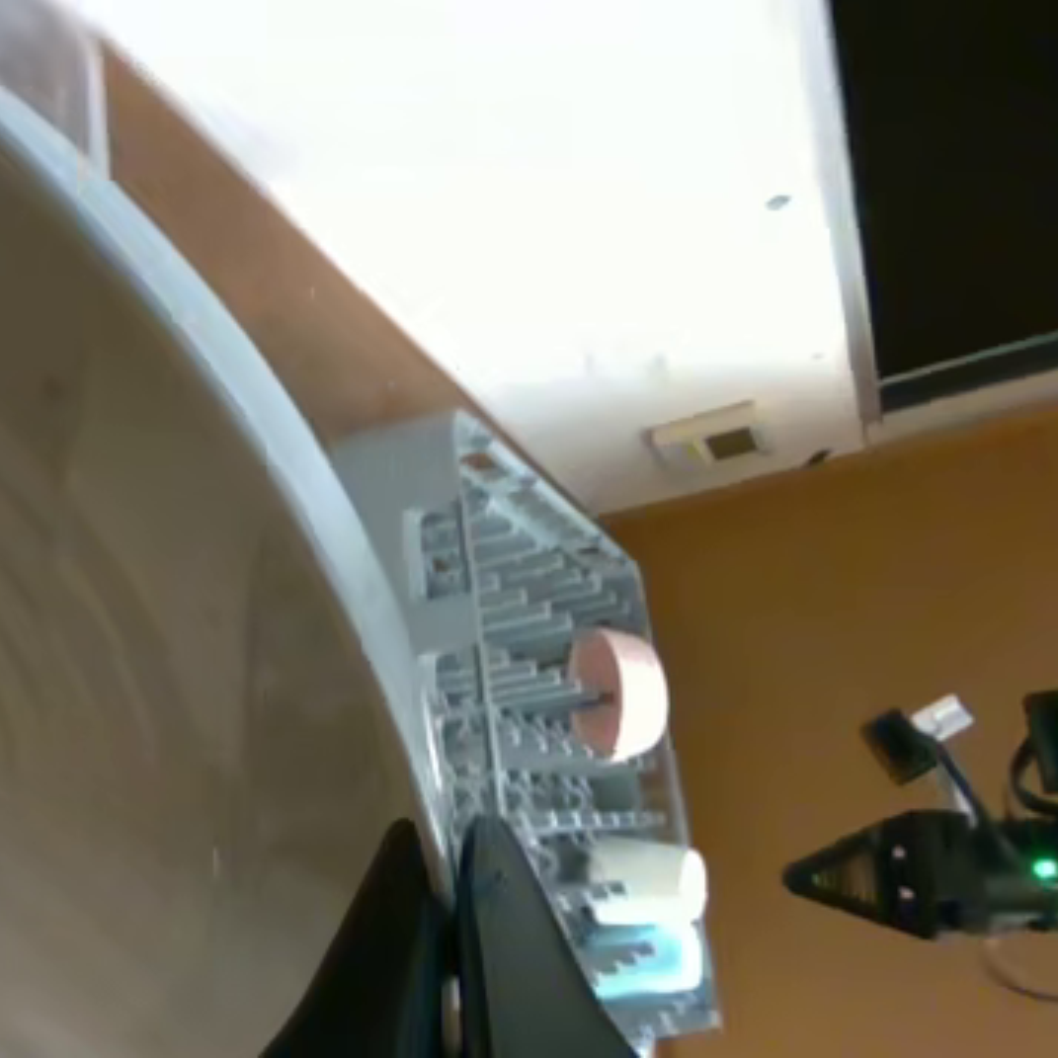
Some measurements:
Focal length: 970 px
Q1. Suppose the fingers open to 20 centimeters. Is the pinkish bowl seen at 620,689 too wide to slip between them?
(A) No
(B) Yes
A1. A

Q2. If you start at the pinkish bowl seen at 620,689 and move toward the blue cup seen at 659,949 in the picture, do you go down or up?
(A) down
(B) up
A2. A

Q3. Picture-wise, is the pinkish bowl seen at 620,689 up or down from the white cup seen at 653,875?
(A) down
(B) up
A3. B

